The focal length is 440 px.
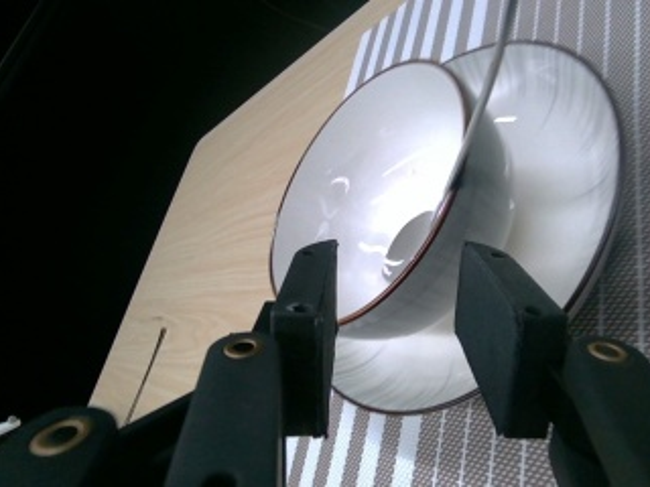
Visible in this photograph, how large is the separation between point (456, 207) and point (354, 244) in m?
0.10

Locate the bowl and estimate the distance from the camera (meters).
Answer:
(372, 203), 0.227 meters

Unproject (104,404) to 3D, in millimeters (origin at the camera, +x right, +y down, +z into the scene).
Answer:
(-295, 218, 612)

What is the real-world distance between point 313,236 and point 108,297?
47.32 inches

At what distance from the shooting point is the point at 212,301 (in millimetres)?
457

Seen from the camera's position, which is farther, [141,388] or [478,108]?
[141,388]

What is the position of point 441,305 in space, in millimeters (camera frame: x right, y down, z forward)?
(40, 21, 148)

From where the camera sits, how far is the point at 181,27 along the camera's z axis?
1404 millimetres

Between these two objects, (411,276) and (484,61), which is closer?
(411,276)

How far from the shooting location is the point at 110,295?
1260 millimetres

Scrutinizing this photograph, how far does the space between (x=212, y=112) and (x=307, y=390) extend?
1.50 meters

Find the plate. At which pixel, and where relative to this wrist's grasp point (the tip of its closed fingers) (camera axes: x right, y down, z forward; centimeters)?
(563, 183), offset (8.2, -3.1, 6.4)

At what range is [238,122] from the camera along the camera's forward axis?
667mm

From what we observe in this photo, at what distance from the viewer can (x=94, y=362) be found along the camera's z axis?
121.7 centimetres

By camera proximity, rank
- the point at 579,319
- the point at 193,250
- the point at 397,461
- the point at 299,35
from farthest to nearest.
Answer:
1. the point at 299,35
2. the point at 193,250
3. the point at 397,461
4. the point at 579,319

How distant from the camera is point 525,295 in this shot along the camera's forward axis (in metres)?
0.07

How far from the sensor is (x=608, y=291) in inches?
6.06

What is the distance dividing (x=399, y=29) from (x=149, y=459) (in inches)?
15.16

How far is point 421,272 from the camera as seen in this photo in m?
0.14
